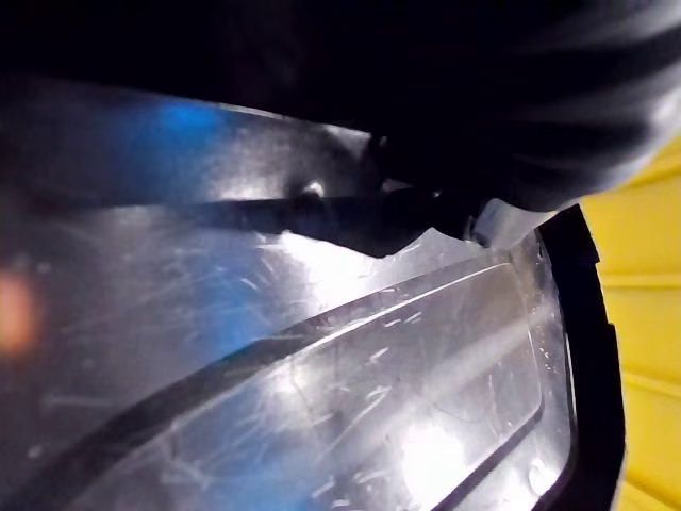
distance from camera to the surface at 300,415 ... 74mm
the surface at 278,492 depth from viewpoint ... 69mm
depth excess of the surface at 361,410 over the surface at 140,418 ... 26mm
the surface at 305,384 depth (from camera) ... 76mm
